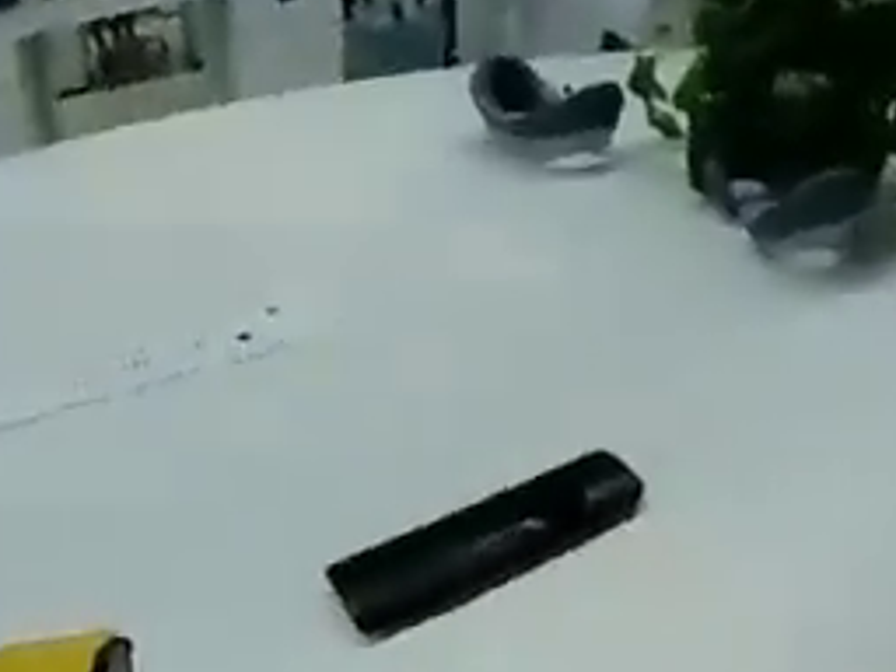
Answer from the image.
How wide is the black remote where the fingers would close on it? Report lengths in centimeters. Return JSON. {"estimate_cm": 3.7}
